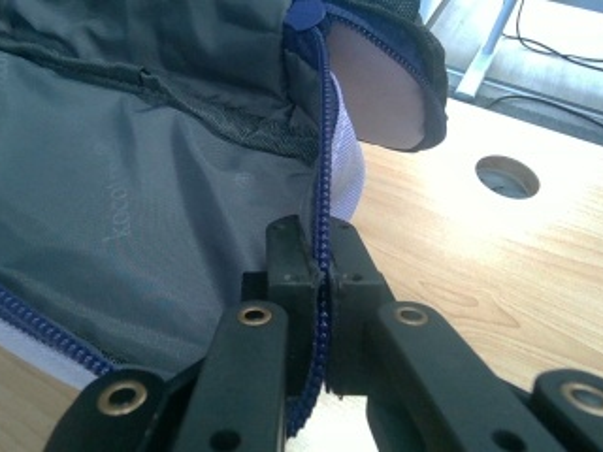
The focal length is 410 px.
Query: So how far is the spot at (72, 202) from the spot at (558, 83)? [cm]
Result: 199.8
Query: From the camera's point of view, is the spot at (558, 83) or the spot at (571, 364) farther away?
Result: spot at (558, 83)
Query: Which one is deeper in the image, the spot at (70, 177) or the spot at (404, 87)?
Result: spot at (404, 87)
Query: How far is the spot at (279, 324) from where the picture was taken? [cm]
Result: 6.7
Query: Guess how far the spot at (153, 68) is from the lens. [cm]
Result: 15.4
